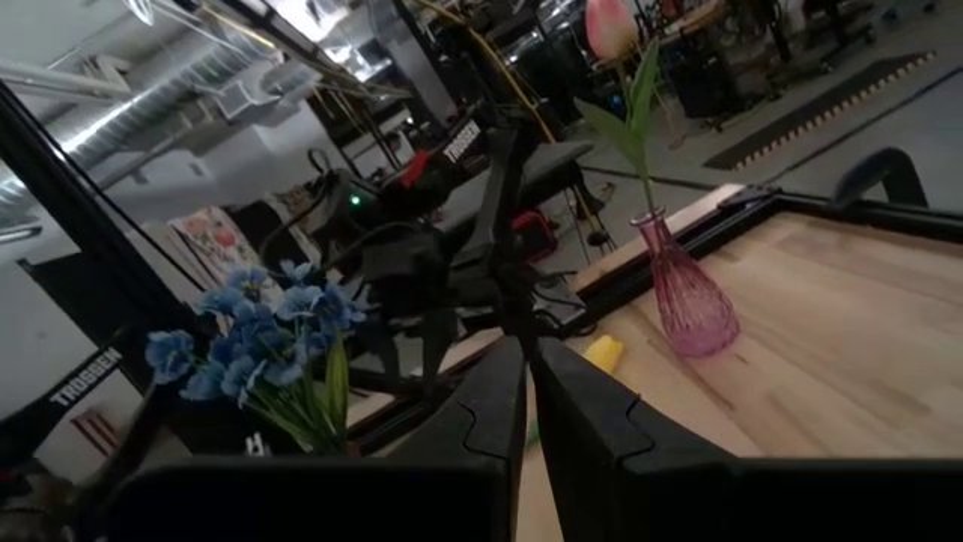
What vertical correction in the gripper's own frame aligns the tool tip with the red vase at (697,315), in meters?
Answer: down 0.140 m
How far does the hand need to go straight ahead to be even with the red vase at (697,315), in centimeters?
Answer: 31.6 cm
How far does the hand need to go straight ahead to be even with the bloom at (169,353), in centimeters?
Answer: 19.0 cm
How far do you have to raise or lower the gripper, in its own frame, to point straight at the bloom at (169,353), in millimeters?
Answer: down 109 mm
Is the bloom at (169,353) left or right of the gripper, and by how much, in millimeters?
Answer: left 224 mm
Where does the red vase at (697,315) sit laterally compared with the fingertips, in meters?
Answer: right 0.185 m
